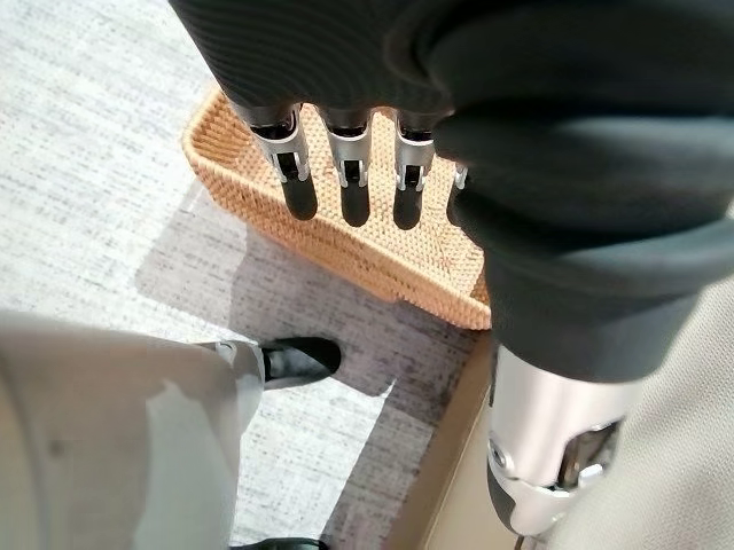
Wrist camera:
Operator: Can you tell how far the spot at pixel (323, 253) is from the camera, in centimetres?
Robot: about 47.8cm
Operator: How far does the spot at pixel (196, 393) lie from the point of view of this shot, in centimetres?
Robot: about 20.2cm
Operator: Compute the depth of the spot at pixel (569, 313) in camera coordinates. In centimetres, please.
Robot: about 5.6cm
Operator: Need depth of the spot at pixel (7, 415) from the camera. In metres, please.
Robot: about 0.099m
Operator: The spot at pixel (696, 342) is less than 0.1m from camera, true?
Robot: no
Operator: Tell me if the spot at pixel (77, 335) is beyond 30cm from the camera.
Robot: no
